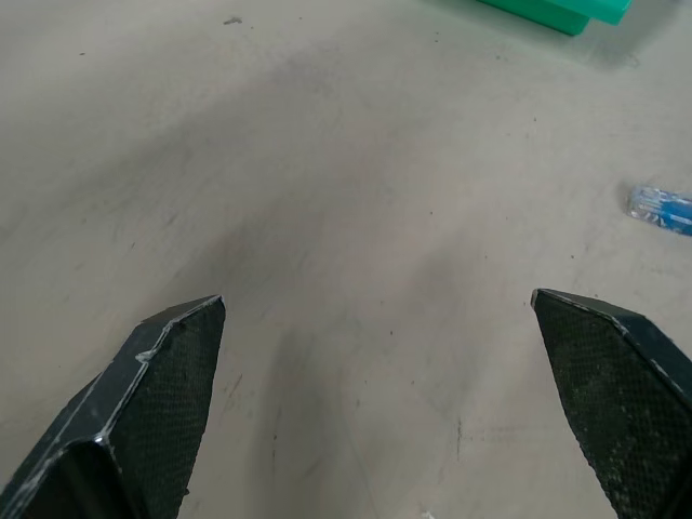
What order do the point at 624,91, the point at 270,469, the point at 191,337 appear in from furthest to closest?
the point at 624,91 → the point at 270,469 → the point at 191,337

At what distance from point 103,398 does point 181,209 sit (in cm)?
9.6

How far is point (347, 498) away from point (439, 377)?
1.60 inches

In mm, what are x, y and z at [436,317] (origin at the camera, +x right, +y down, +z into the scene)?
(30, 18, 132)

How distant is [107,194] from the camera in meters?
0.148

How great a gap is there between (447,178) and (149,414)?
128 millimetres

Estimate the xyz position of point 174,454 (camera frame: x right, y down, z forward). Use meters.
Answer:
(-0.028, 0.033, 0.071)

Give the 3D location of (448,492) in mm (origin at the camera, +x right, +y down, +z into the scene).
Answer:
(27, 59, 108)

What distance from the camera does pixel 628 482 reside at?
6.8cm

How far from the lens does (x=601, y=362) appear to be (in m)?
0.076

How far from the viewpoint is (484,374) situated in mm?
123

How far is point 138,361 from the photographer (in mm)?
67

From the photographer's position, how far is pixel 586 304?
84 millimetres

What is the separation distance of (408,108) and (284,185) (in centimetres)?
6.4

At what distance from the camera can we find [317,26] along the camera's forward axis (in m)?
0.200

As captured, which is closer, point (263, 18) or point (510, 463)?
point (510, 463)

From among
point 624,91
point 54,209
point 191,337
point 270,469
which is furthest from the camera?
point 624,91

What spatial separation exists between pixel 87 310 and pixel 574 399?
0.130m

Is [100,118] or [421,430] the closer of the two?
[421,430]

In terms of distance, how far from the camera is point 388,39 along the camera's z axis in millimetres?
198

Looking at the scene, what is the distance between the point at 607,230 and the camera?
150mm

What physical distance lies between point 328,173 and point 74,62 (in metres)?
0.124

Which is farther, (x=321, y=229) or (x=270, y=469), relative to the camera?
(x=321, y=229)
